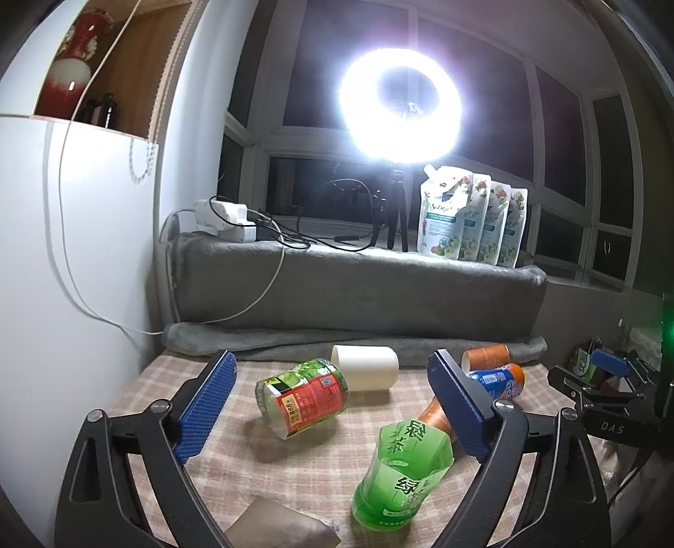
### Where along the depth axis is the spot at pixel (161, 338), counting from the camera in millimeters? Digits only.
393

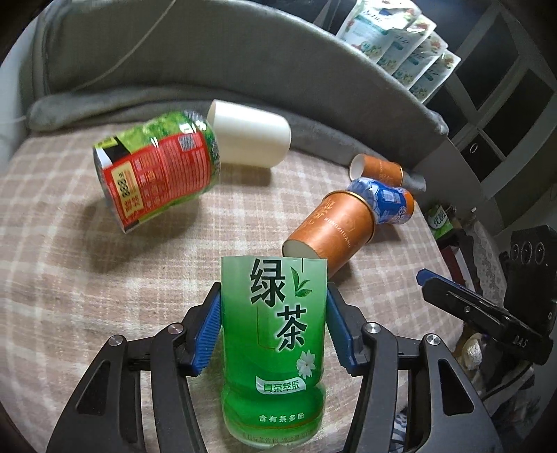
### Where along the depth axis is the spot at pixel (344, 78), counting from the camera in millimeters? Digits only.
265

